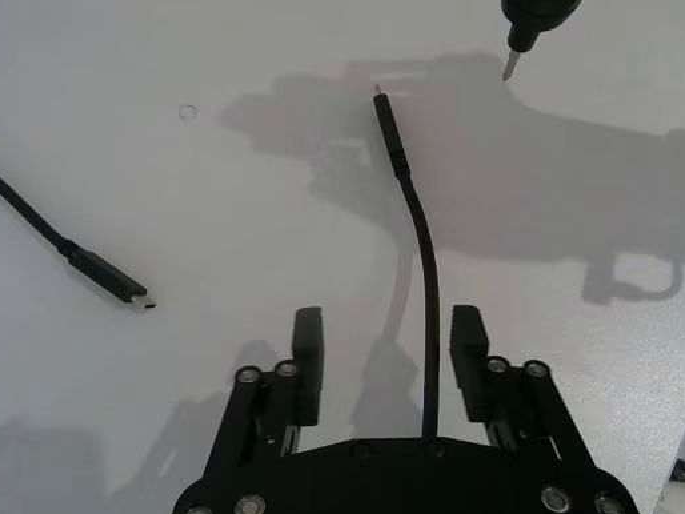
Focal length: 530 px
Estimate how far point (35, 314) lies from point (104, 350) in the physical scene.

1.1 in

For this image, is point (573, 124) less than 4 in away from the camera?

no

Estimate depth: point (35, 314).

7.5 in

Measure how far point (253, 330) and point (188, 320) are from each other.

0.9 in

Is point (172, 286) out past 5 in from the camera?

yes

